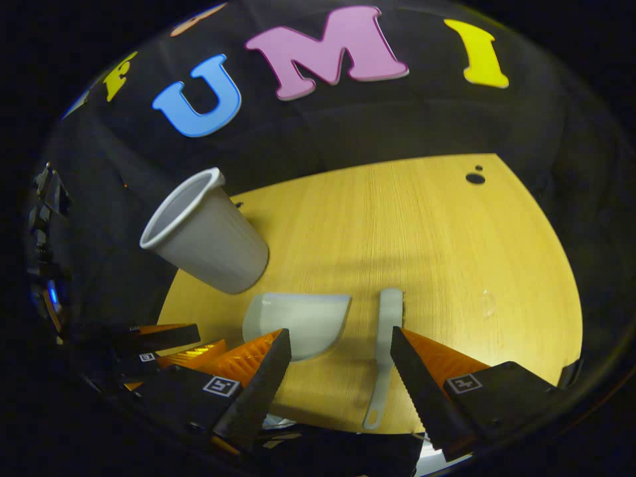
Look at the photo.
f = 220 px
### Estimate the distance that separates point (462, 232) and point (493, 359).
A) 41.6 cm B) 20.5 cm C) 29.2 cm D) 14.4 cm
C)

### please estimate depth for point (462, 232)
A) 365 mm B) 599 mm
A)

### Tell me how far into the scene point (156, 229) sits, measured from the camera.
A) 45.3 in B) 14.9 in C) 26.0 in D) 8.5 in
B)

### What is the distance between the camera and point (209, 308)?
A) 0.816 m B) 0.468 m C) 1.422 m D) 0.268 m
B)

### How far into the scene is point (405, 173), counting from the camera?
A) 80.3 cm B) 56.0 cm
B)

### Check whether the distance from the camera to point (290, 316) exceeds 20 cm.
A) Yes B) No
A)

